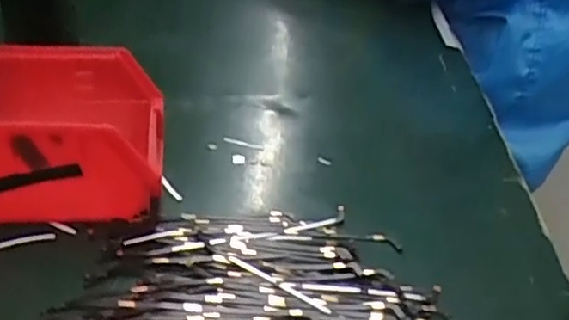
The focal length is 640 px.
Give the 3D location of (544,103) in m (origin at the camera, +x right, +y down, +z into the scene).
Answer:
(0.345, -0.074, 0.859)

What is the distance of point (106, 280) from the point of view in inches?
13.64

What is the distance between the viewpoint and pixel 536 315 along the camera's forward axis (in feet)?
1.153

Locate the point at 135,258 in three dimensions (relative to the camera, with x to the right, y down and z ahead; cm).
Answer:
(-8.4, 5.5, 35.9)

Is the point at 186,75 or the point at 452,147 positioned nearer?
the point at 452,147

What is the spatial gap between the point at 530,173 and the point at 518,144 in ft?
0.184

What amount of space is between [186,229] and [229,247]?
29mm

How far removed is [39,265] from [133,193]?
65 millimetres

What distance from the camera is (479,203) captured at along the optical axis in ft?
1.434

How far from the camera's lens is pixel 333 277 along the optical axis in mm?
361

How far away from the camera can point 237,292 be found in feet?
1.130

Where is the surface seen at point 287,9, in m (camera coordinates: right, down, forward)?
(0.003, -0.181, 0.781)

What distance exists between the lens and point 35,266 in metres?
0.358

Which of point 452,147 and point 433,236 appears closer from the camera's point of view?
point 433,236

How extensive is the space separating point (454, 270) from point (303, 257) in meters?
0.090

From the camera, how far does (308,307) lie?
1.115 ft

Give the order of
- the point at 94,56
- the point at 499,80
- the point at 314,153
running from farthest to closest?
the point at 499,80 > the point at 314,153 > the point at 94,56

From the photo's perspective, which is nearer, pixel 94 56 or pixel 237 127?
pixel 94 56

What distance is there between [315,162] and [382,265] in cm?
11.3

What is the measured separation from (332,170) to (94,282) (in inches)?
7.35

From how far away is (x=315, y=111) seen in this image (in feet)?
1.752

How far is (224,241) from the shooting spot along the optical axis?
376mm

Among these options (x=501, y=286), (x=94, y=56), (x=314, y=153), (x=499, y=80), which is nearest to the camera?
(x=501, y=286)
